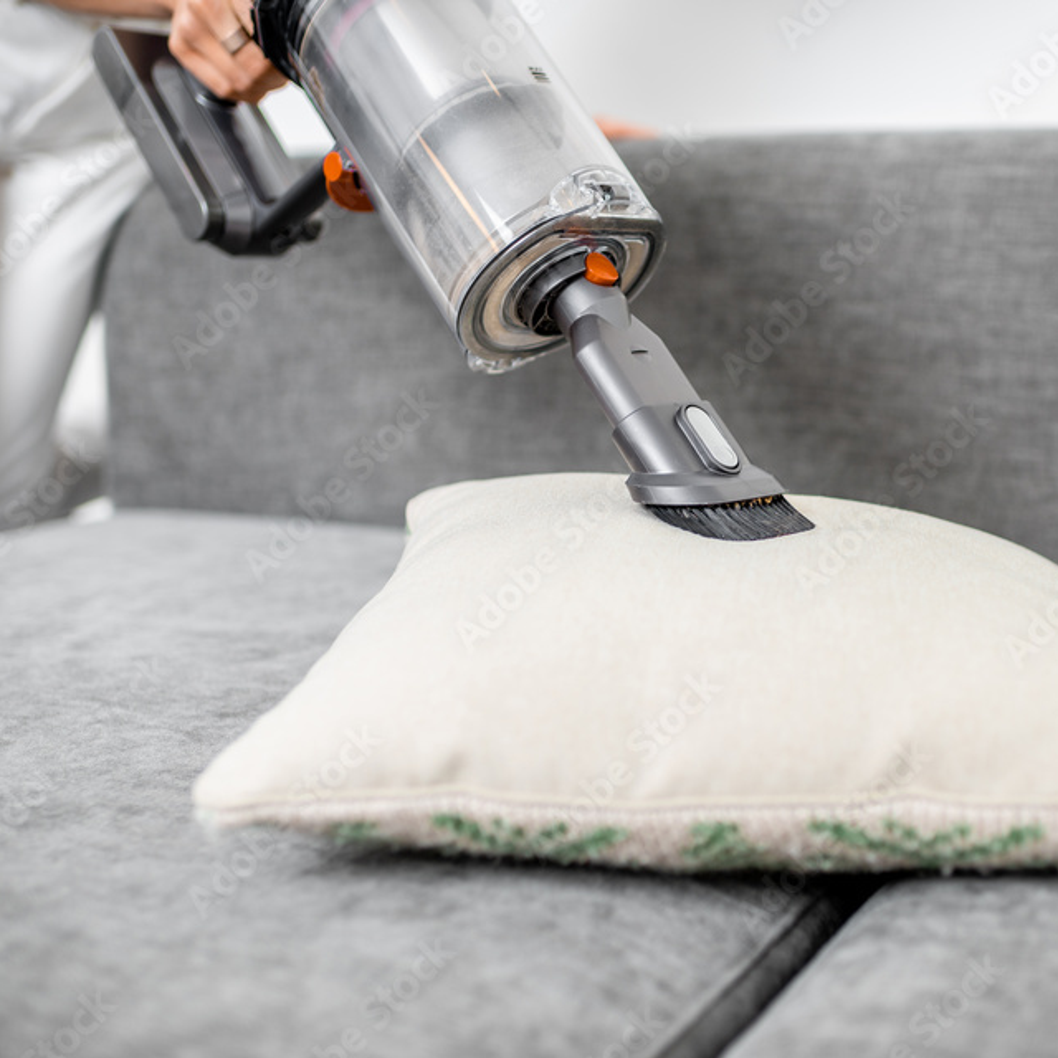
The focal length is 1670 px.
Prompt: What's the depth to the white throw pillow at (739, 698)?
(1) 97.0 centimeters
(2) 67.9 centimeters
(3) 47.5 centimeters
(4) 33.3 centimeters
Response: 2

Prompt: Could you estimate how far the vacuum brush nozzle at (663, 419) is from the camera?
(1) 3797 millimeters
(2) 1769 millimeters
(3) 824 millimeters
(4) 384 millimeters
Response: 3

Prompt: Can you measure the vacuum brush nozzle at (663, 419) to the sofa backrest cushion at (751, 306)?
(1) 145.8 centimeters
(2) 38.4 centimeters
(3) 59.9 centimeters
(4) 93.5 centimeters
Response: 2

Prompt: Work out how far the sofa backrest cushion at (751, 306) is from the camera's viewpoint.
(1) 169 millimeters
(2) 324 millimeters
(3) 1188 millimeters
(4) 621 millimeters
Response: 3

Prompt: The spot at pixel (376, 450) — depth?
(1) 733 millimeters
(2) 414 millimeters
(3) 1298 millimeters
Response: 3

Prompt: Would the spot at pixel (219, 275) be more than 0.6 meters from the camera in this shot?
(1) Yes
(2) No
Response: 1

